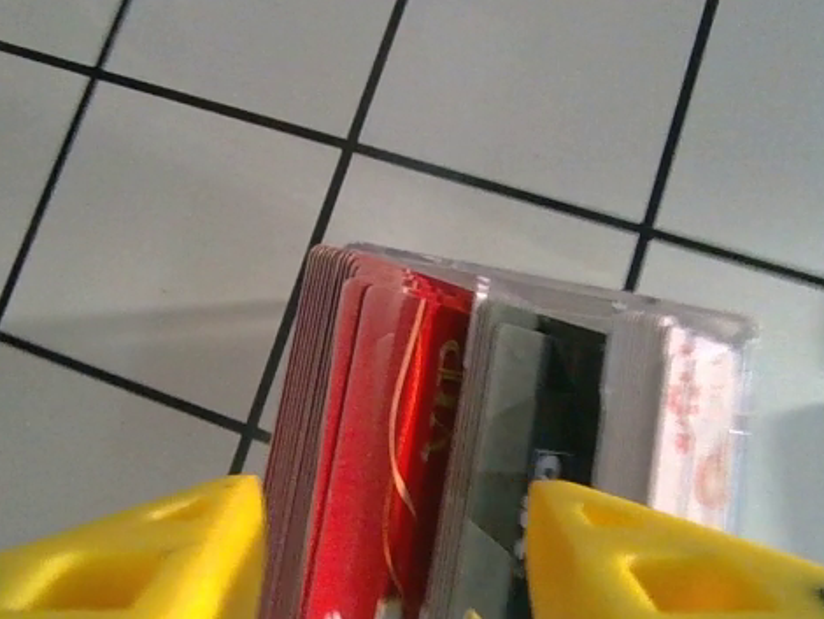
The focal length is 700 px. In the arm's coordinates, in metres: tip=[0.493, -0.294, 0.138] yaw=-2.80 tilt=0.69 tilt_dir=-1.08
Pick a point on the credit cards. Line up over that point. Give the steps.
Credit cards: at (388, 460)
Spot straight below the gripper: (429, 472)
Offset right in the picture ≈ -0.009 m
Offset up in the picture ≈ 0.003 m
Picture right, in the arm's axes = (cos(yaw), sin(yaw)) = (cos(-2.80), sin(-2.80)) = (-0.942, -0.335)
Picture up, in the arm's axes = (-sin(yaw), cos(yaw)) = (0.335, -0.942)
Move = offset right · picture right + offset up · picture up = -0.009 · (-0.942, -0.335) + 0.003 · (0.335, -0.942) = (0.009, 0.000) m
New position = tip + move = (0.493, -0.294) + (0.009, 0.000) = (0.502, -0.294) m
Distance to move = √(0.009² + 0.000²) = 0.009 m
Lined up before moving (within 0.02 m)? 0.009 < 0.02, so yes
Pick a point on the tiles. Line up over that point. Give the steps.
Tiles: at (90, 276)
Spot straight below the gripper: (429, 472)
Offset right in the picture ≈ -0.121 m
Offset up in the picture ≈ 0.060 m
Picture right, in the arm's axes = (cos(yaw), sin(yaw)) = (cos(-2.80), sin(-2.80)) = (-0.942, -0.335)
Picture up, in the arm's axes = (-sin(yaw), cos(yaw)) = (0.335, -0.942)
Move = offset right · picture right + offset up · picture up = -0.121 · (-0.942, -0.335) + 0.060 · (0.335, -0.942) = (0.134, -0.016) m
New position = tip + move = (0.493, -0.294) + (0.134, -0.016) = (0.627, -0.310) m
Distance to move = √(0.134² + (-0.016)²) = 0.135 m
Lined up before moving (within 0.02 m)? 0.135 ≥ 0.02, so no
